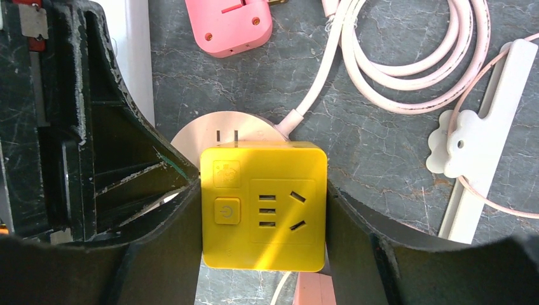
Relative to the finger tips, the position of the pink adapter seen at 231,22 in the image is higher.
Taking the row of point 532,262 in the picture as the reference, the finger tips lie above it.
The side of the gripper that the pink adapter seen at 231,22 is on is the left.
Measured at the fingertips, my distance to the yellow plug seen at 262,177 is 2.4 cm.
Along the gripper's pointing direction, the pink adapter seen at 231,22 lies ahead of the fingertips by 11.3 cm.
